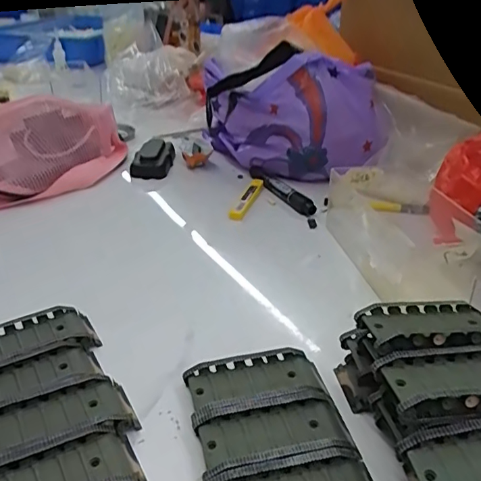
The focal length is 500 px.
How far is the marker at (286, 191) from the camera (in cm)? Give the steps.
Edge pixels: (251, 167), (314, 213)
Real span parallel to the image plane ≈ 10.2 cm
Span in pixels = √((314 - 251)² + (213 - 167)²) = 78 px
Depth = focal length × real span / span in pixels = 500 × 10.2 / 78 = 65.4 cm
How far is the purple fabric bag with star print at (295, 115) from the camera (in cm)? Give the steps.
Edge pixels: (207, 122), (382, 123)
Real span parallel to the image plane ≈ 23.7 cm
Span in pixels = √((382 - 207)² + (123 - 122)²) = 175 px
Depth = focal length × real span / span in pixels = 500 × 23.7 / 175 = 67.7 cm
